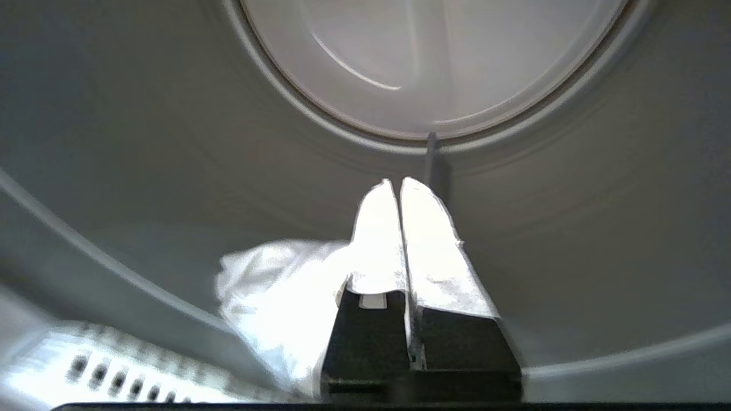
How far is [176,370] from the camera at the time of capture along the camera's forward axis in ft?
0.722

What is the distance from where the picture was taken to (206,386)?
0.222 meters
